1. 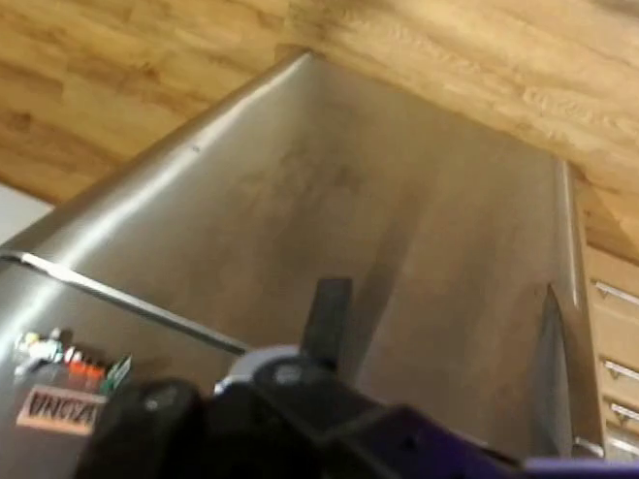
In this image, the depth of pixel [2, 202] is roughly 1.96 metres.
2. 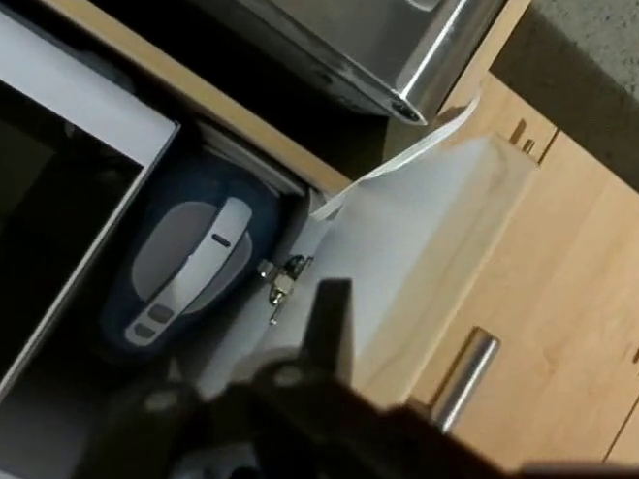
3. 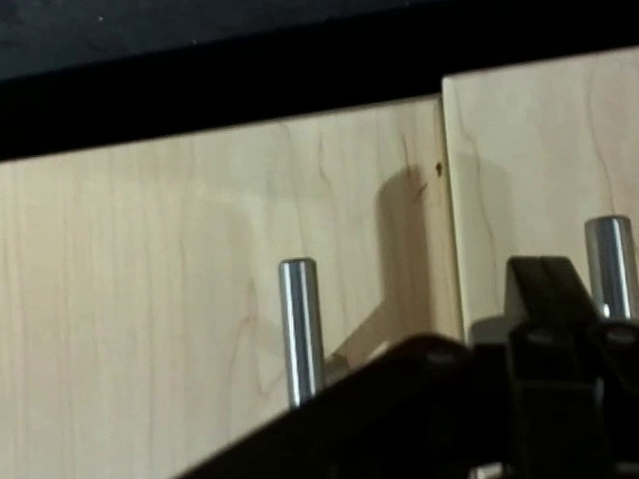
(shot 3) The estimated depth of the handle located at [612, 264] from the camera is 0.17 metres.
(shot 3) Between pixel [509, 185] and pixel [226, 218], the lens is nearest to pixel [509, 185].
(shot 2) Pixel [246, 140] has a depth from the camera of 0.63 metres.
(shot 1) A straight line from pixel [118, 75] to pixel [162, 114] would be 0.14 metres long.
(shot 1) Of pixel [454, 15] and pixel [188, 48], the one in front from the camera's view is pixel [454, 15].
